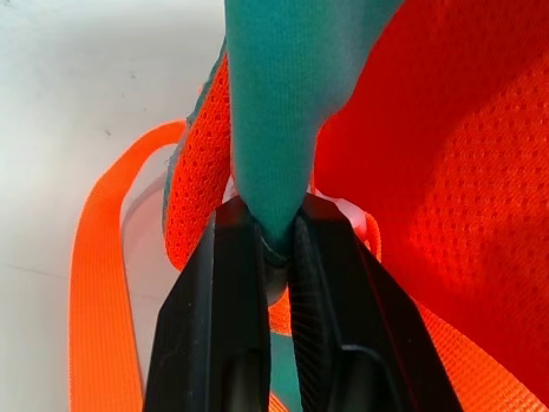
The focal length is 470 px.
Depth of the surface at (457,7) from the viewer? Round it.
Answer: Roughly 4 in from the viewpoint.
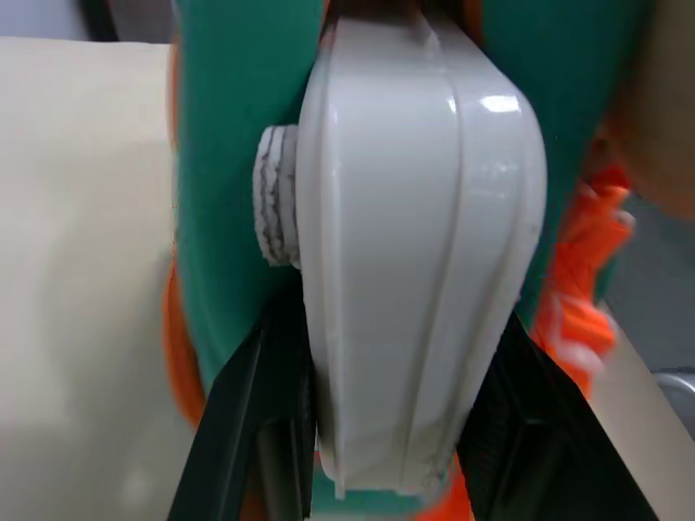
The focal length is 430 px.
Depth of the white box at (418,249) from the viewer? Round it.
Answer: Roughly 2 in from the viewpoint.
